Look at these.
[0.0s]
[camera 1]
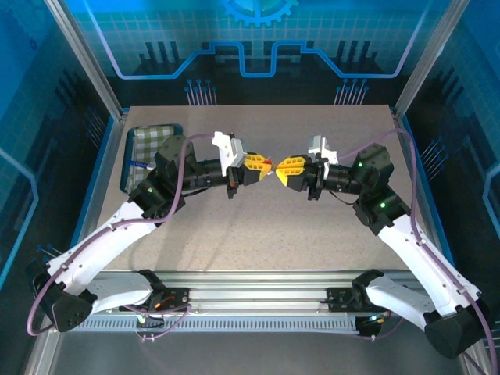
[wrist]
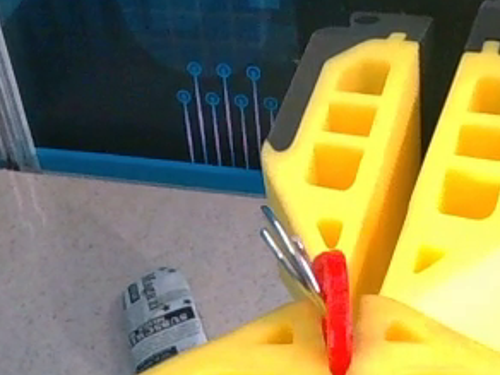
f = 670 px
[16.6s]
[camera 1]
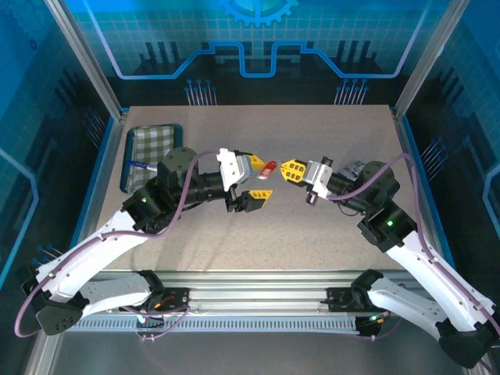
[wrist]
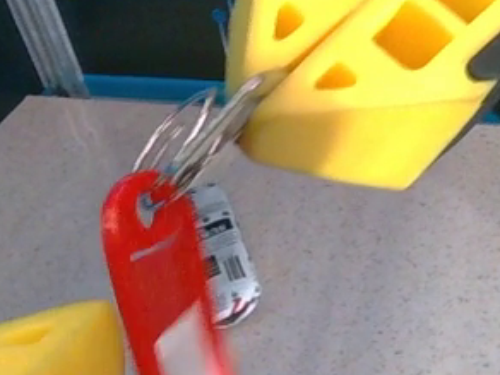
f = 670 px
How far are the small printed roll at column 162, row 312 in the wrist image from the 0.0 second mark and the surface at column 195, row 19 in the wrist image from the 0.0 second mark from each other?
About 33.0 cm.
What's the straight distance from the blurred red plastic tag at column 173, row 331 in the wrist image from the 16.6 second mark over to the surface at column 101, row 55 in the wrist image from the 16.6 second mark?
About 86.2 cm.
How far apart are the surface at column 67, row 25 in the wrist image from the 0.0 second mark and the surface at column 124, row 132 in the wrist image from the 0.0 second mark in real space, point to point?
About 15.5 cm.
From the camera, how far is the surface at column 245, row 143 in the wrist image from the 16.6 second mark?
About 10.7 cm.
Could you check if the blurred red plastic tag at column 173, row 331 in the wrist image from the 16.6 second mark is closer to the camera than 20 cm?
Yes.
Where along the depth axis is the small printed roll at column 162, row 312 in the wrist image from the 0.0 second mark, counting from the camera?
About 60.6 cm.
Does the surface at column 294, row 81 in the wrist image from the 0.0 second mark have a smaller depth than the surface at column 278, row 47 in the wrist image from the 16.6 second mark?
No.
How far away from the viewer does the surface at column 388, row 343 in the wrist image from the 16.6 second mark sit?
About 53.0 cm.
